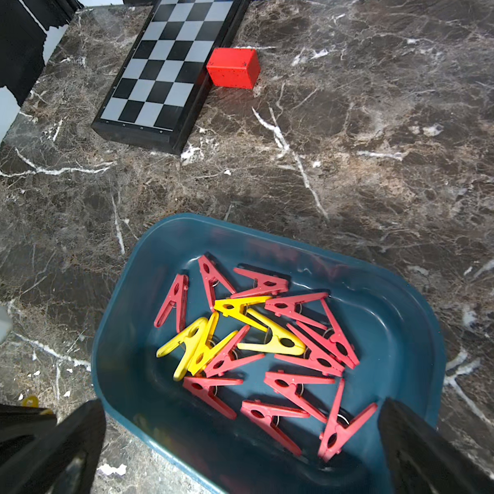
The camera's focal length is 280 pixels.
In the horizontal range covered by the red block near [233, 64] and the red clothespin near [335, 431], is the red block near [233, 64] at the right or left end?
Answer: left
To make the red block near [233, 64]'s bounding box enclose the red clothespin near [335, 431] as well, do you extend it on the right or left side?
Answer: right
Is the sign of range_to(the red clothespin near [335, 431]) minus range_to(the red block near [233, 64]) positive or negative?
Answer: negative
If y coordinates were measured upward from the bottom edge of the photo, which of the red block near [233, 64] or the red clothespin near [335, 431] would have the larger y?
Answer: the red block
